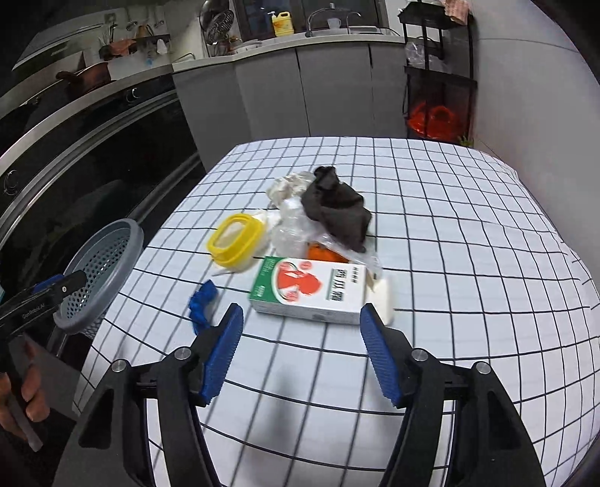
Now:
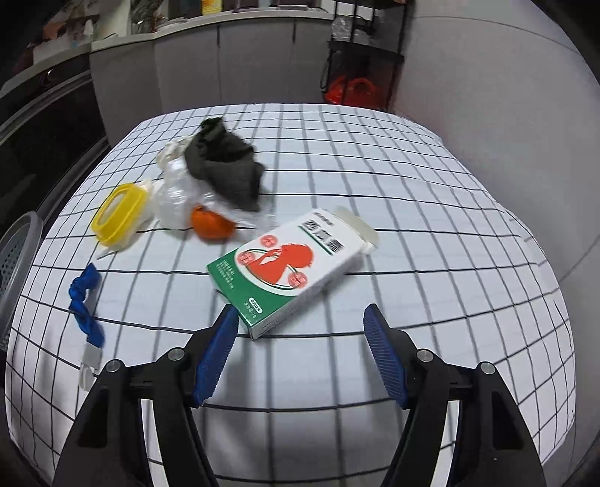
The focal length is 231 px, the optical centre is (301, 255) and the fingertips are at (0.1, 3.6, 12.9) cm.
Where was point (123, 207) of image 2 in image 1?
[244, 236]
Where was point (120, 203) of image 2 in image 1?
[241, 233]
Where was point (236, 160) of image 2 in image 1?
[348, 207]
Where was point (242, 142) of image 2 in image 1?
[353, 192]
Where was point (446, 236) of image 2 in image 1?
[513, 281]
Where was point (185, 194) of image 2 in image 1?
[305, 234]
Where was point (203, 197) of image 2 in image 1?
[321, 238]
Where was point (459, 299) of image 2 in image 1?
[515, 338]
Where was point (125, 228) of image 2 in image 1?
[244, 254]
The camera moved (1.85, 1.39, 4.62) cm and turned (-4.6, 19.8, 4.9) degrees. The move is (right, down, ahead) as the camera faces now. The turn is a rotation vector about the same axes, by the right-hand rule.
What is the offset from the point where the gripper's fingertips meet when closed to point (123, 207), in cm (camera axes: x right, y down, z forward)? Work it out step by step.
Same point in image 1: (244, 236)
Lens distortion: too large to triangulate
Depth by eye ≈ 16.2 cm
Right of the camera ≈ -16.2 cm
Down from the camera ≈ -4.4 cm
From the fingertips = (right, down, depth) − fingertips = (-16.2, -4.4, 16.2) − (0.1, 3.6, 12.9) = (-16.3, -8.0, 3.3) cm
Is that point where the fingertips would close? no
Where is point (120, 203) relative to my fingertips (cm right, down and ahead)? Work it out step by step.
Same point in image 1: (241, 233)
Lens distortion: too large to triangulate
Depth by eye ≈ 15.9 cm
Right of the camera ≈ -16.4 cm
Down from the camera ≈ -4.7 cm
From the fingertips = (right, down, depth) − fingertips = (-16.4, -4.7, 15.9) − (0.1, 3.6, 12.9) = (-16.5, -8.3, 3.0) cm
Is that point where the fingertips would close? no
